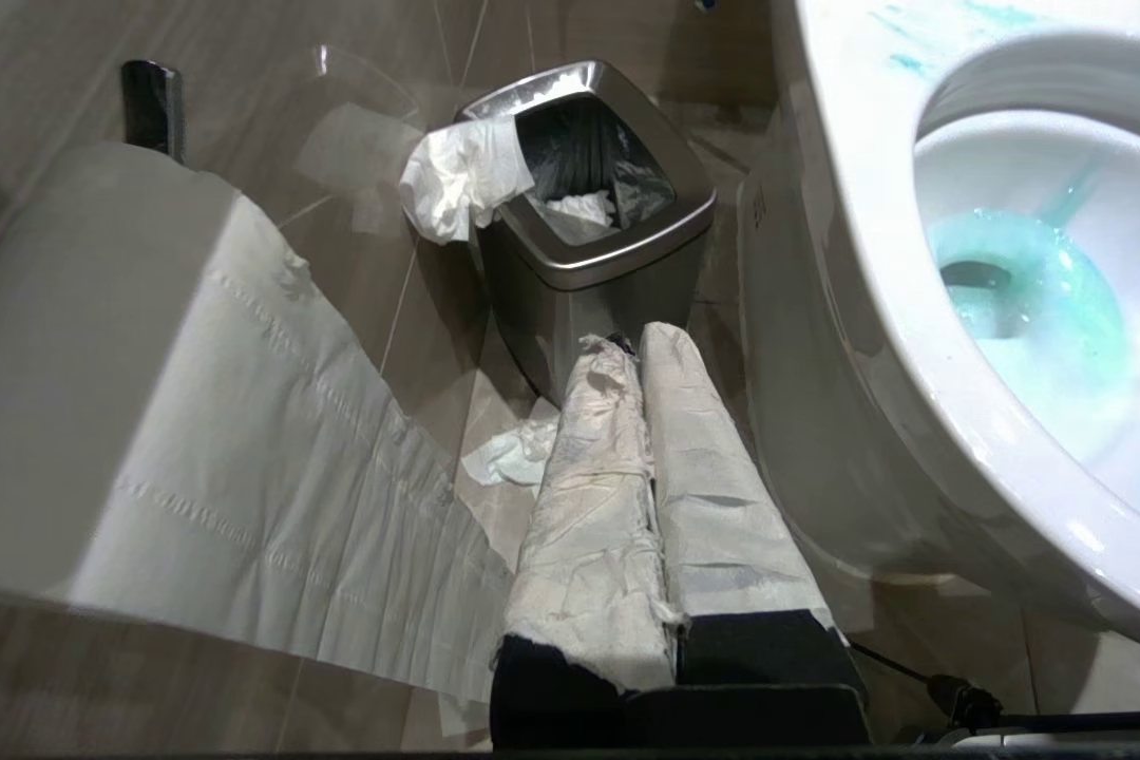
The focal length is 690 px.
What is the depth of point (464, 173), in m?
0.574
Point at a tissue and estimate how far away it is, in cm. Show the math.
Location: (468, 175)
Edges: (401, 201), (524, 162)
Size in pixels = sqrt((524 - 401)**2 + (201 - 162)**2) = 129 px
Actual size ~ 10.4 cm
Distance = focal length * actual size / size in pixels = 690 * 10.4 / 129 = 55.6 cm
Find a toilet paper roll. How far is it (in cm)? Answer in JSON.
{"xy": [168, 466], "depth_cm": 15.0}
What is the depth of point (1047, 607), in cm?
41.3
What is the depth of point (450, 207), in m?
0.568
